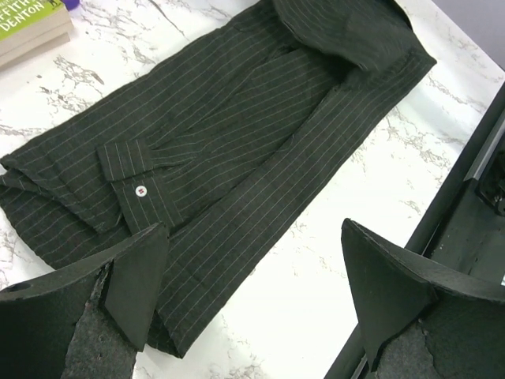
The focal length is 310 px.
[request] How far in the gripper's pointing direction does the cloth at (216, 146) lie beyond the fingertips, in centimetres?
[reply] 20.4 cm ahead.
[request] Where does the cloth at (216, 146) sit, left or right, with respect to the gripper?
[reply] Left for the cloth at (216, 146).
[request] By how much should the gripper move forward to bring its tips level with the small white button at (140, 191), in centimetres?
[reply] 12.7 cm.
[request] Estimate how far the small white button at (140, 191) sits to the left or right of the gripper tips. (Unit: centimetres)
[reply] Should be 12.1 cm to the left.
